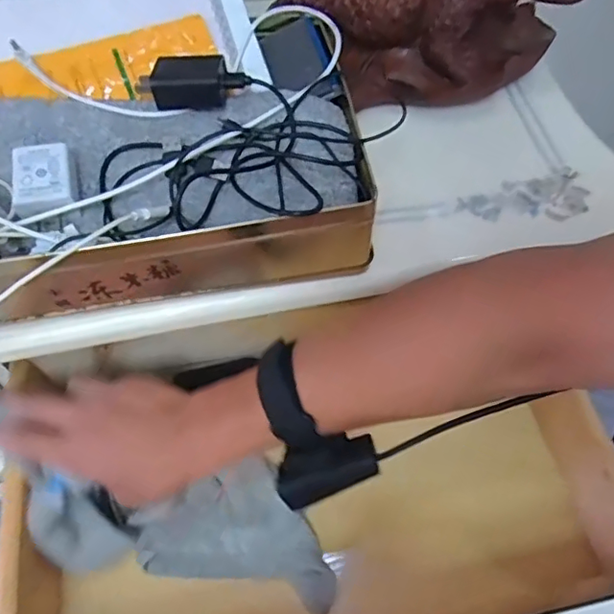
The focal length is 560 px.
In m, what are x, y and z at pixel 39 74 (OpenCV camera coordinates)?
(-0.186, -0.161, 0.408)

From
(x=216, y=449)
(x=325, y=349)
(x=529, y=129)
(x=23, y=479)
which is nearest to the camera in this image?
(x=325, y=349)

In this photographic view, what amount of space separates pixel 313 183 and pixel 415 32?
189 mm

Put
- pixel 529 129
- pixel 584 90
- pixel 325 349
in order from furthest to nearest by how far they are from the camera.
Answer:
pixel 584 90 > pixel 529 129 > pixel 325 349

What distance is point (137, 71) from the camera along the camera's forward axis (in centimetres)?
41.8

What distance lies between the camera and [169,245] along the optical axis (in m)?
0.337

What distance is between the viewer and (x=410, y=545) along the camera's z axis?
18.34 inches

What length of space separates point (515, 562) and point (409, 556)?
3.58 inches

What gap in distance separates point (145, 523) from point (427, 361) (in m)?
0.294

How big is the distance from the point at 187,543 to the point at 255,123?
33.5cm

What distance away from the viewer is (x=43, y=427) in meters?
0.408

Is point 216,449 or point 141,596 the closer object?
point 216,449

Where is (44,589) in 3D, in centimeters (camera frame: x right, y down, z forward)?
(-20.3, 22.1, 42.7)

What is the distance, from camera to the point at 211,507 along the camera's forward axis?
0.470 metres

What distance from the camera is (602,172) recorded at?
0.471m

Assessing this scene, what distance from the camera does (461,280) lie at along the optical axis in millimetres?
288

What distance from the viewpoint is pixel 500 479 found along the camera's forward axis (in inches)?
19.57

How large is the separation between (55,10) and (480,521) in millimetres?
533

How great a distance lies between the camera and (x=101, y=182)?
1.265 feet

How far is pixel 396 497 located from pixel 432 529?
4.1 cm

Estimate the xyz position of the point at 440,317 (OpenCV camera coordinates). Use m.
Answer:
(0.071, 0.006, 0.291)

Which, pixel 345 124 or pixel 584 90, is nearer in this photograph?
pixel 345 124
